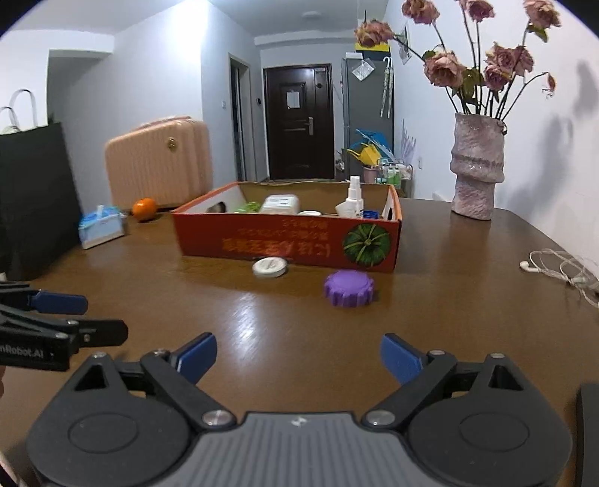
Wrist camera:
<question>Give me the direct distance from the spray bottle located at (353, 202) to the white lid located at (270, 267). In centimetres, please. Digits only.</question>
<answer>16.9</answer>
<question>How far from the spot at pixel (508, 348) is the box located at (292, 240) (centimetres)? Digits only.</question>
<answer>27.4</answer>
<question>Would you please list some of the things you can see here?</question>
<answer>I can see a table, an open cardboard box, a suitcase, a vase of flowers, a black bag, an orange fruit, a white cable and a dark door.</answer>
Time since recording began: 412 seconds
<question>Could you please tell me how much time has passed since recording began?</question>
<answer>412 seconds</answer>
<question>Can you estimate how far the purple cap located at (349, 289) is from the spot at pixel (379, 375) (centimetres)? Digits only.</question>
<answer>10.2</answer>
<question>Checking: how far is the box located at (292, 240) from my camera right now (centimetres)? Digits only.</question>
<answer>34.3</answer>
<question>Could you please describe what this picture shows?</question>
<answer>A robot gripper faces a brown table holding various household items, with a hallway and a dark door in the background.</answer>
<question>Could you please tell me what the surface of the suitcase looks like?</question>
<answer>It has a ribbed surface with parallel grooves.</answer>
